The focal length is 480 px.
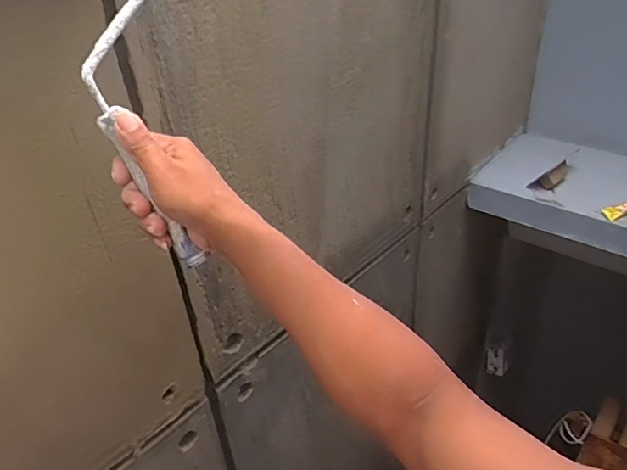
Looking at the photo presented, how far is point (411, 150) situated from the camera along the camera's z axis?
0.96 meters

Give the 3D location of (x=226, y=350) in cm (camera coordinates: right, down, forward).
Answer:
(-13.4, 17.9, 75.3)

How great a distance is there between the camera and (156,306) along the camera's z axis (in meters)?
0.62

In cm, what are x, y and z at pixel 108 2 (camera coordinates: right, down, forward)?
(-19.1, -21.7, 46.2)

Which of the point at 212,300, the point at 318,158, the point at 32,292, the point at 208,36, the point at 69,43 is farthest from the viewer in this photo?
the point at 318,158

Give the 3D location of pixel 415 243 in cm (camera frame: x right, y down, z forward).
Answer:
(24.8, 2.0, 115.3)

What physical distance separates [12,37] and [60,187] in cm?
13.8

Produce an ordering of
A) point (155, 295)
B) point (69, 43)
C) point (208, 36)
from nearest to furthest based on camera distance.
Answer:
point (69, 43) < point (208, 36) < point (155, 295)

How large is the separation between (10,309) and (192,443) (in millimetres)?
387

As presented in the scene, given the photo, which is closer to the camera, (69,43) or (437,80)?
(69,43)

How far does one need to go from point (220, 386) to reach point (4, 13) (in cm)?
56.3

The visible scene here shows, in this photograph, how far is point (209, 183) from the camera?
0.39 metres

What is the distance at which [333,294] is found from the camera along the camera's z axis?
1.333ft

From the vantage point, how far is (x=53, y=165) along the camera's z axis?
1.559 feet

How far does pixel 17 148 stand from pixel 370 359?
0.36m

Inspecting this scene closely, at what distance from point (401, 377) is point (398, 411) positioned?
29mm

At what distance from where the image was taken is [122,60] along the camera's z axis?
0.49m

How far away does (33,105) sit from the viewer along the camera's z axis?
443 mm

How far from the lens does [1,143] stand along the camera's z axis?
0.44 meters

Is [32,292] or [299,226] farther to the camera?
[299,226]

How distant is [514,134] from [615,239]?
469 mm

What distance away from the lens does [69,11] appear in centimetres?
44.1

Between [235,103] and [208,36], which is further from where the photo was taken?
[235,103]
